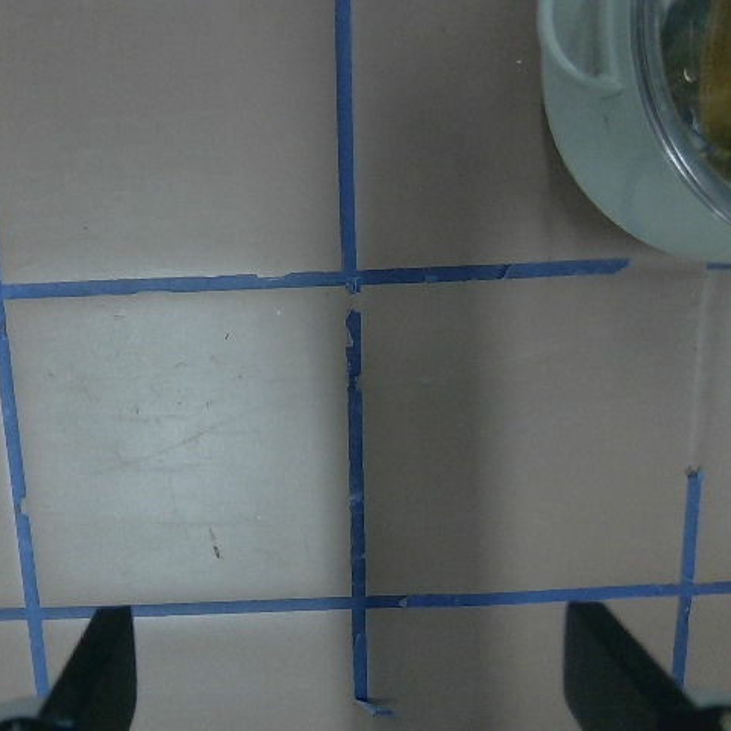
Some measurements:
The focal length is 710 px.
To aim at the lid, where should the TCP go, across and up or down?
right 0.216 m, up 0.206 m
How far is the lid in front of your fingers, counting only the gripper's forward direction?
0.257 m
